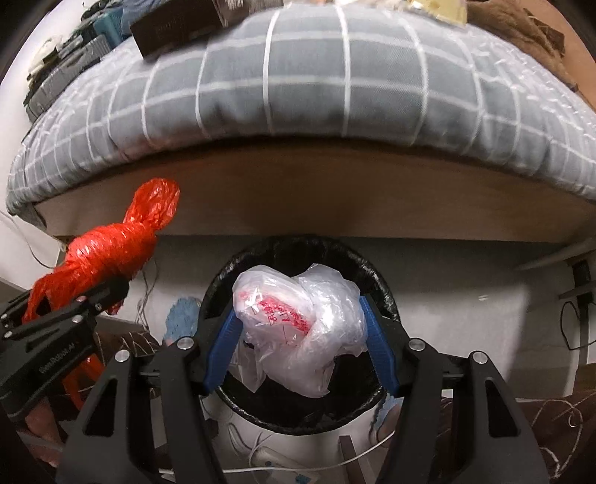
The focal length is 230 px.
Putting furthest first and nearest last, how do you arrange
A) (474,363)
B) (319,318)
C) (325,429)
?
(325,429), (319,318), (474,363)

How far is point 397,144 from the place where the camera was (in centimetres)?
14.7

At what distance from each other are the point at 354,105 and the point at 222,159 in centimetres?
12.5

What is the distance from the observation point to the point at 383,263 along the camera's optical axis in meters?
0.55

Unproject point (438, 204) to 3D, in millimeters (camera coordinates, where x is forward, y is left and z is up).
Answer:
(226, -153, 44)

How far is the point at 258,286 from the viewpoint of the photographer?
3.59 inches

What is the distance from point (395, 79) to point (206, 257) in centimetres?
60.5

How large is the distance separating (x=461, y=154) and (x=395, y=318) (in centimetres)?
21.1

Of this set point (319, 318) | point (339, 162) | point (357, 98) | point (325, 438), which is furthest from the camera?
point (325, 438)

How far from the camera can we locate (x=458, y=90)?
0.332 feet

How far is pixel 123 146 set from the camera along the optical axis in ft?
0.45

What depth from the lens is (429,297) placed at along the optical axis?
505mm

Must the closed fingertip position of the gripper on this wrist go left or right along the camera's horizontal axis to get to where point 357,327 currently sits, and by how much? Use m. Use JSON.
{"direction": "right", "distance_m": 0.022}

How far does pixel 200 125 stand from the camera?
13.0cm

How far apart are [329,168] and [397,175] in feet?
0.21

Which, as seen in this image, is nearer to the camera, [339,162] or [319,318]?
[319,318]

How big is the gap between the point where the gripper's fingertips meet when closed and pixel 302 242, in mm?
189

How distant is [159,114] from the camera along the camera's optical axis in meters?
0.12

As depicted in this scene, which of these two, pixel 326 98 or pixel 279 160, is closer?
pixel 326 98

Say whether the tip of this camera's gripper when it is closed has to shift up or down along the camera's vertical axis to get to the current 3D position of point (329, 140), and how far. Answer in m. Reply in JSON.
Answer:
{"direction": "up", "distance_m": 0.119}

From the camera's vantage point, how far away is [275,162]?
0.19 meters

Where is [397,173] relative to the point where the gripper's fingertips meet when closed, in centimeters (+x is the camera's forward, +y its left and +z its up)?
(6.2, -8.5, 10.0)

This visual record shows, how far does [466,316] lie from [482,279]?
4.88 inches

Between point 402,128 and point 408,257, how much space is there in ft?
1.59

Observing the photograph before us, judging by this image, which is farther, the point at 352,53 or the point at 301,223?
the point at 301,223

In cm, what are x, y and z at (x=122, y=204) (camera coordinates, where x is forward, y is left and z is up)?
(25.3, 26.1, 5.4)

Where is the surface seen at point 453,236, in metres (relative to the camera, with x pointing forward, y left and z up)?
(0.296, -0.229, 0.009)
